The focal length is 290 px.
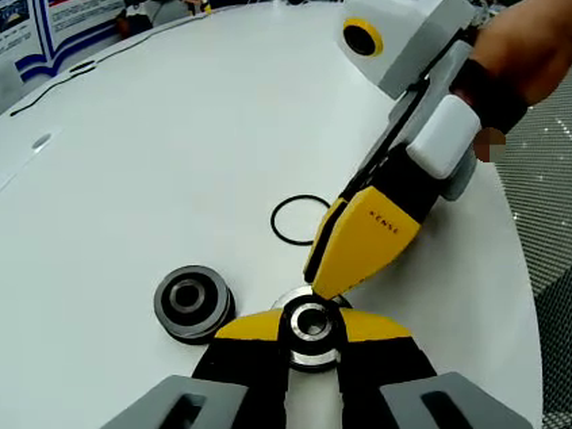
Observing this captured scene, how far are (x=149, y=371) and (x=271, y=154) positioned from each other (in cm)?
19.5

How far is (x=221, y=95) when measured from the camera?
352 millimetres

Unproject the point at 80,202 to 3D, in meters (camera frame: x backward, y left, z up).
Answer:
(-0.221, 0.195, 0.005)

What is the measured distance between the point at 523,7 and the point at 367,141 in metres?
0.183

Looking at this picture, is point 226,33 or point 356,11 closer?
point 356,11

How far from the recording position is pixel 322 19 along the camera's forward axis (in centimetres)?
75.8

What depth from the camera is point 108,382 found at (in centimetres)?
11.8

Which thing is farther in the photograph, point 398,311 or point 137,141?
point 137,141

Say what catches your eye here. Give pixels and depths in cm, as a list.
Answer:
- small metal wheel (313,329): 13.6 cm

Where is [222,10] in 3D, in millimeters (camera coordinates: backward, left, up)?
(-1217, 363, 1065)

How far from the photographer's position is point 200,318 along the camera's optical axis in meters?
0.130

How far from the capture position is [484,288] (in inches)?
5.59

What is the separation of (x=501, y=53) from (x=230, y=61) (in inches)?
18.02

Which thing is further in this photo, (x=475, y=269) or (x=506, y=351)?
(x=475, y=269)

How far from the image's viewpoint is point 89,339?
0.445 ft

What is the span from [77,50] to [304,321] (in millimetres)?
2472

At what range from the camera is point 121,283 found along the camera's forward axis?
0.165 metres

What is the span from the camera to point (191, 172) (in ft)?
0.782
